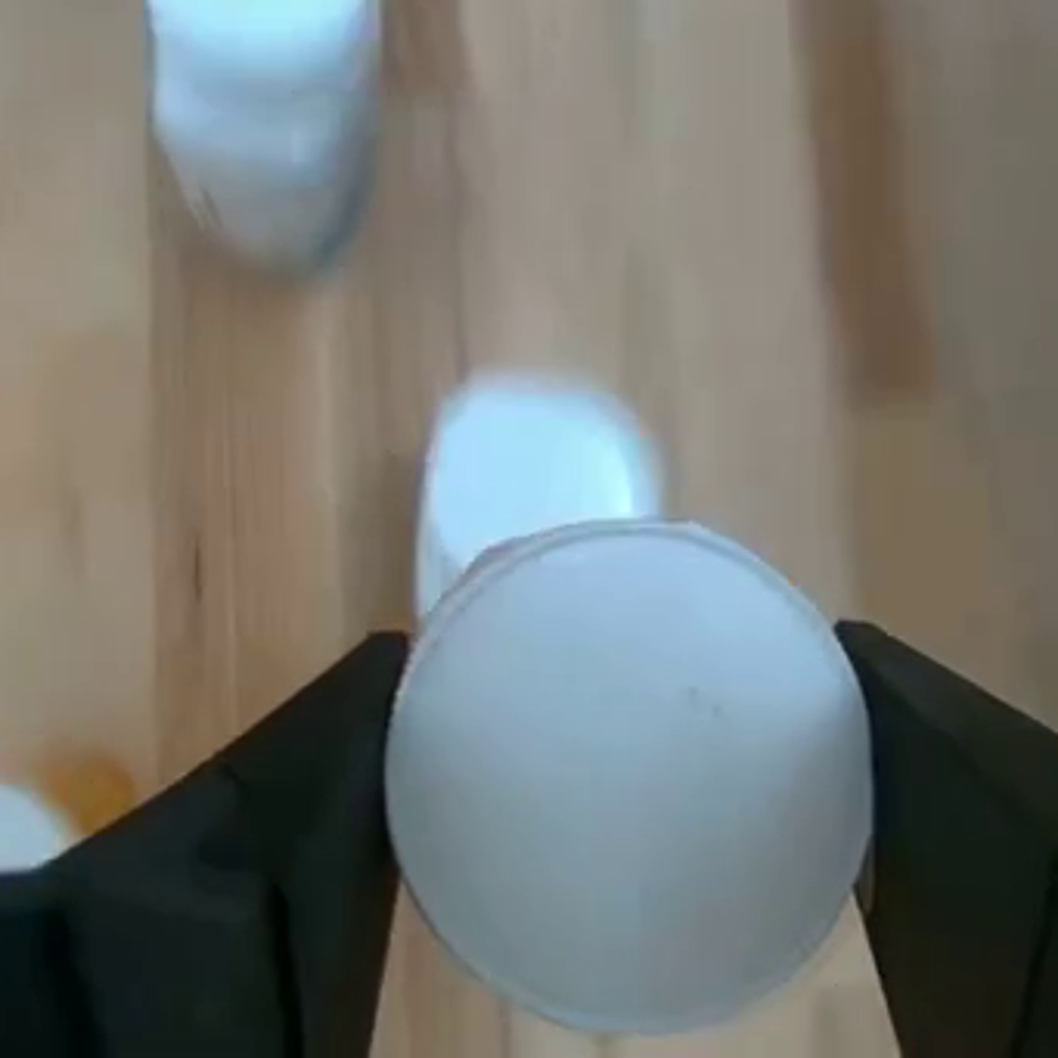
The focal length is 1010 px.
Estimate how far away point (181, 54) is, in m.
0.172
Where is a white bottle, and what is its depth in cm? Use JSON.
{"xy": [259, 4], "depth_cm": 17.1}
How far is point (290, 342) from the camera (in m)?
0.250
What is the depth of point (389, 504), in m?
0.248
